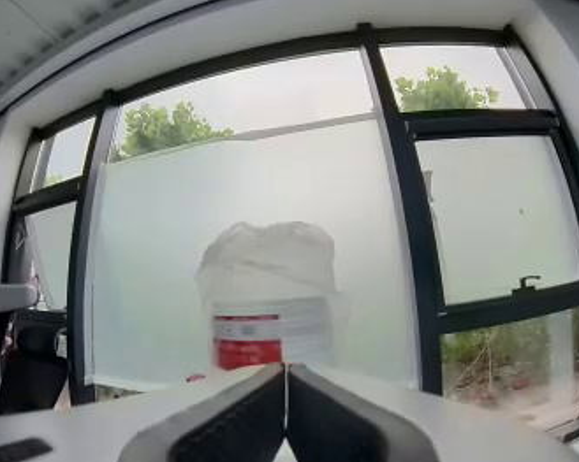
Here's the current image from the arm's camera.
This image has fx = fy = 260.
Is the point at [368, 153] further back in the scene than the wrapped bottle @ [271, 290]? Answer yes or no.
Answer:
yes
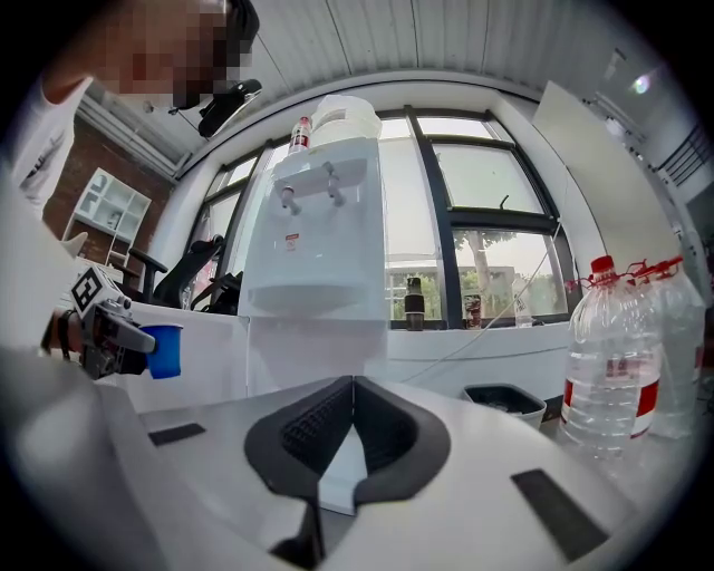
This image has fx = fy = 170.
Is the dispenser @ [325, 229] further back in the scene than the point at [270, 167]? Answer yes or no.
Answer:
no
